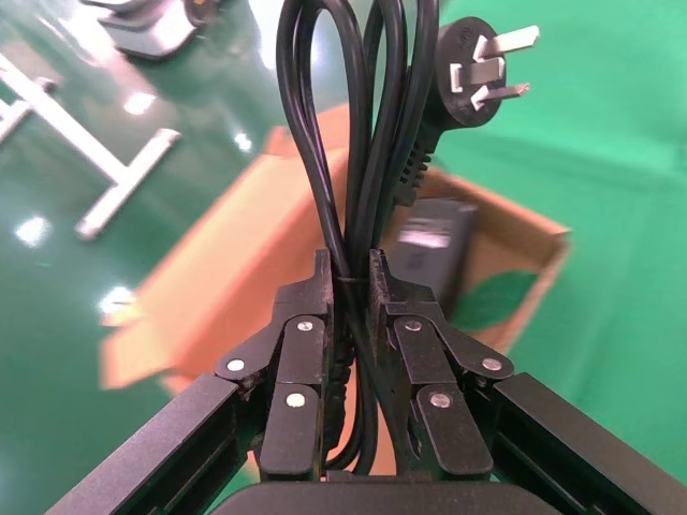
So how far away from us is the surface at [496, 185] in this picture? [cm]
About 39.3 cm from the camera.
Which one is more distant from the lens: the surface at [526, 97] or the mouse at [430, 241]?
The surface at [526, 97] sits farther back.
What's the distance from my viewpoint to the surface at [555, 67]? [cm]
I'd estimate 43.1 cm.
